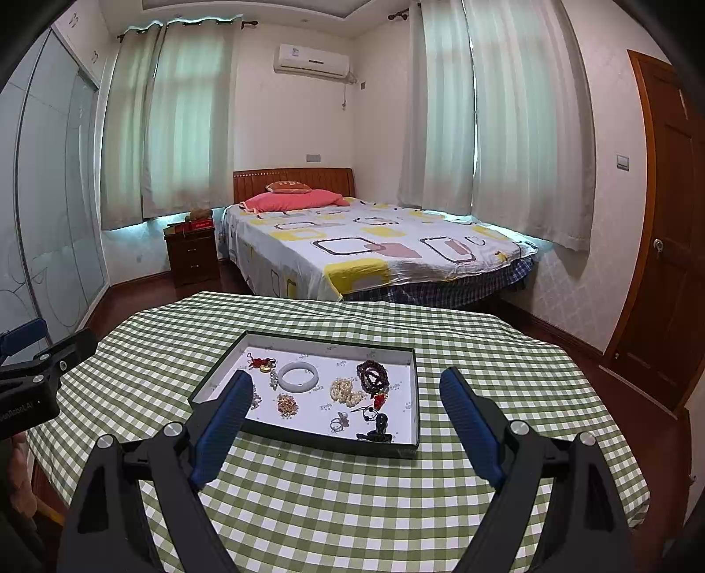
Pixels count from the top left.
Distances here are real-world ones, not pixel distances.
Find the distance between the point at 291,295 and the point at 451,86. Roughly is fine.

1941 mm

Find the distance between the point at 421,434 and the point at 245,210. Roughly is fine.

2234 mm

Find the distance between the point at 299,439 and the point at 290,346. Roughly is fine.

220 mm

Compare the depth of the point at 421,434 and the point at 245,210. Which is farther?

The point at 245,210

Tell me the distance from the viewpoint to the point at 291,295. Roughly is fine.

966 mm

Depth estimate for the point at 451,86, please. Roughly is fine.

1427 mm

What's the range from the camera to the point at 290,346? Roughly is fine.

506 mm

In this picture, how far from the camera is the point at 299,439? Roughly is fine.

311 mm

